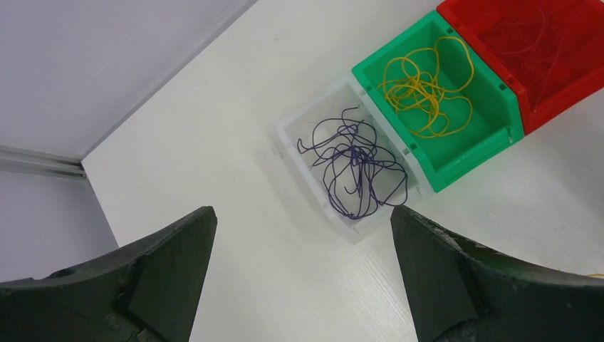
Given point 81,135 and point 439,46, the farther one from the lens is point 81,135.
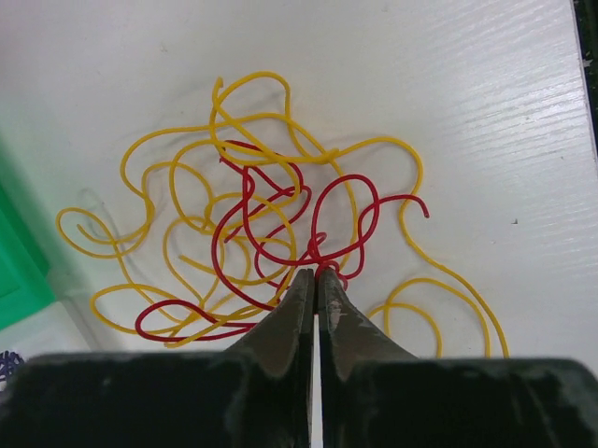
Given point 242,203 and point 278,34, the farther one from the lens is point 242,203.
